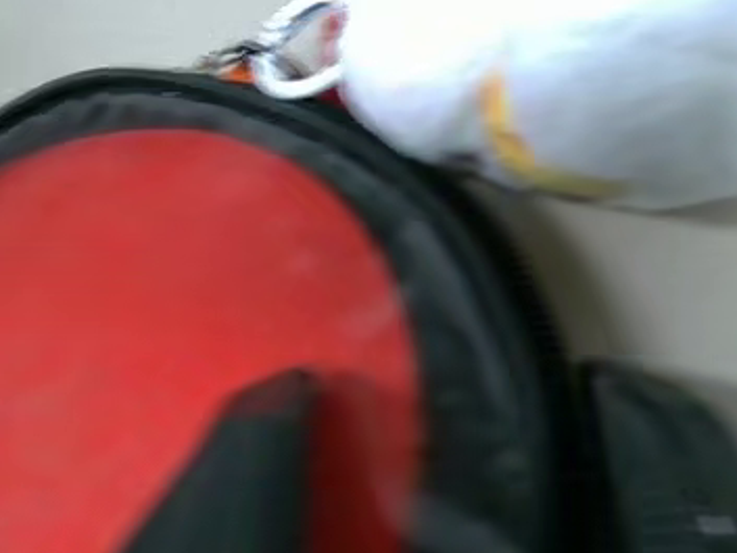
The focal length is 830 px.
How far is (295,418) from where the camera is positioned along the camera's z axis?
0.085 metres

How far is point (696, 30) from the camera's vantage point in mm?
91

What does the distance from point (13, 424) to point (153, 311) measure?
28 millimetres

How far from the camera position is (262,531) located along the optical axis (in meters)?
0.069

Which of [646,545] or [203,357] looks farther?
[203,357]

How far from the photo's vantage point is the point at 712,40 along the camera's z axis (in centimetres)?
9.0

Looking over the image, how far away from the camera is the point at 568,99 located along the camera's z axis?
0.103m

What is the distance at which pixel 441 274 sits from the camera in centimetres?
10.2

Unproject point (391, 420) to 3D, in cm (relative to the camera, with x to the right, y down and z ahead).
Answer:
(0.3, 1.7, 9.4)

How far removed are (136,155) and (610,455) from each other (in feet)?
0.307

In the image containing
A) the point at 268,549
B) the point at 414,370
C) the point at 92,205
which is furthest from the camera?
the point at 92,205

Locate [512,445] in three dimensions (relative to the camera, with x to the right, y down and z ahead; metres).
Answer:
(0.015, 0.018, 0.087)

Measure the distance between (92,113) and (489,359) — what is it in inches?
3.71

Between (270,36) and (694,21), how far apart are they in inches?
2.79

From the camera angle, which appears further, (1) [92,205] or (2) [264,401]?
(1) [92,205]

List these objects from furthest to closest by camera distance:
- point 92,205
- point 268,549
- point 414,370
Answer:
point 92,205
point 414,370
point 268,549

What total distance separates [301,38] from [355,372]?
60mm

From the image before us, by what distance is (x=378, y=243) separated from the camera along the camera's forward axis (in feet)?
0.356

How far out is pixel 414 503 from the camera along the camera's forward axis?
0.292 ft

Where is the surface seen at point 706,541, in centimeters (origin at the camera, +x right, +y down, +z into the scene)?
(2.8, 2.2, 6.6)

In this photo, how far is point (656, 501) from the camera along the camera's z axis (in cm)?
7.1

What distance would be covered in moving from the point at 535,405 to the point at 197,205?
0.204 feet

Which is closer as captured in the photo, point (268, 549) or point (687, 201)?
point (268, 549)
